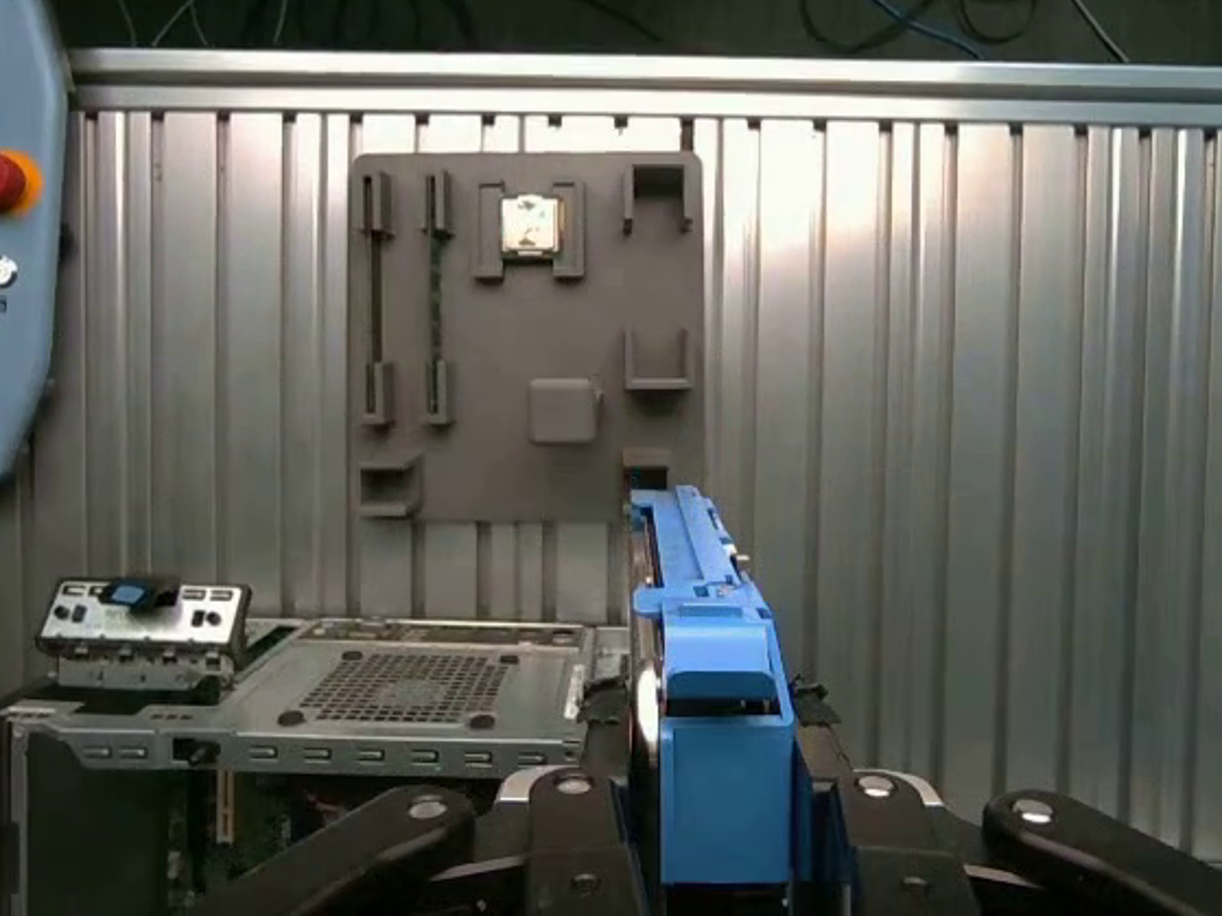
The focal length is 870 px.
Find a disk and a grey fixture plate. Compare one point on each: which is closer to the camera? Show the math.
Disk: pixel (696, 611), depth ≈ 15.0 cm
Grey fixture plate: pixel (525, 337), depth ≈ 51.0 cm
Comparison: 15.0 < 51.0
Closer: disk
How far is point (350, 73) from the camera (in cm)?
51.4
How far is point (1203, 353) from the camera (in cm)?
52.5
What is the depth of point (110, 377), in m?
0.517
